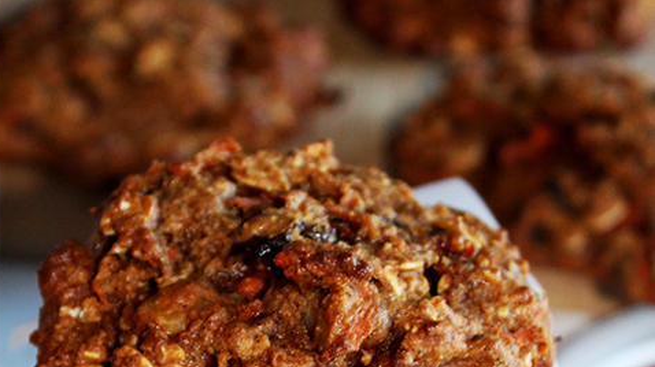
(1) At what distance from the camera does the blurred cookie in background @ 140,86 appear? No need to be exact. Tell me briefly.
Solution: 571 millimetres, roughly.
(2) What's the depth to the cookie on parchment @ 292,307? No need to be exact. Tell me briefly.
Solution: I'd estimate 335 millimetres.
(3) camera distance: the surface at 254,308 less than the surface at 372,22? (yes/no)
Solution: Yes
(4) What's the length of the vector from the blurred cookie in background @ 140,86 to the cookie on parchment @ 292,307? No need to be exact. Tell me briefly.
Solution: 244 millimetres or so.
(5) Could you check which is nearer to the camera, the surface at 617,92 or the surface at 333,337? Tell me briefly.
Solution: The surface at 333,337 is nearer the lens.
